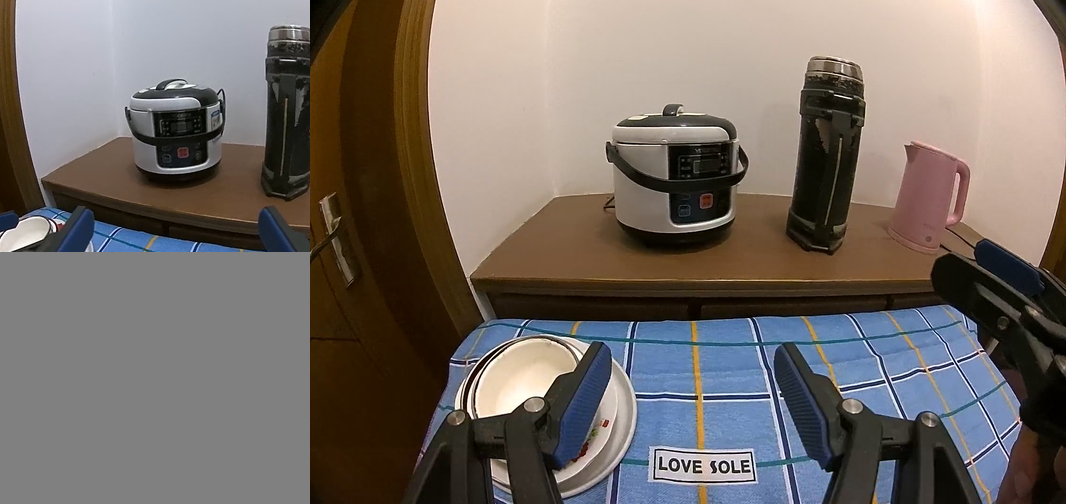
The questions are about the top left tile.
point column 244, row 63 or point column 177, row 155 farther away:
Point column 244, row 63
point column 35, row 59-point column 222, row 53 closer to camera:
Point column 35, row 59
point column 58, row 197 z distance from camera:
555 millimeters
